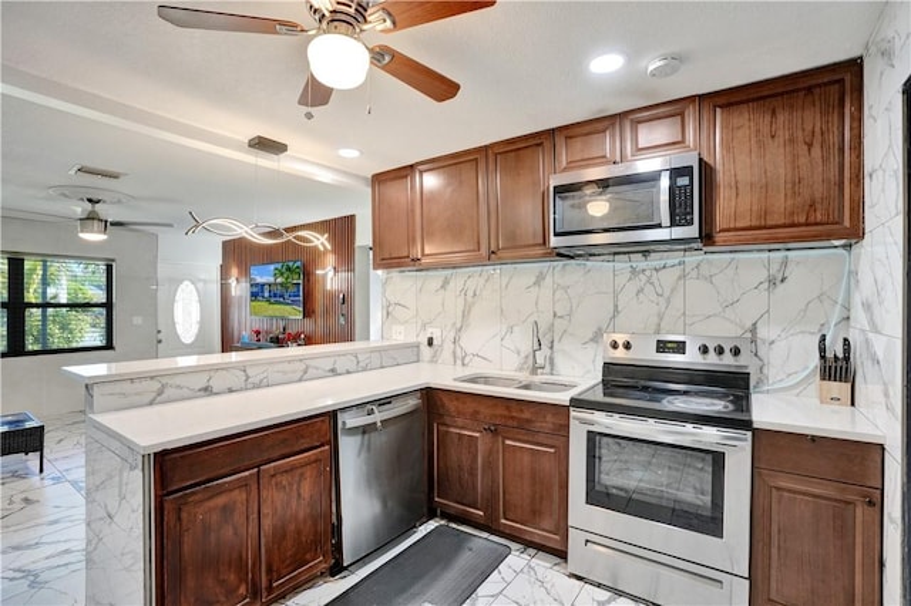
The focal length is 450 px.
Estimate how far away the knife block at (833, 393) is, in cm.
203.3
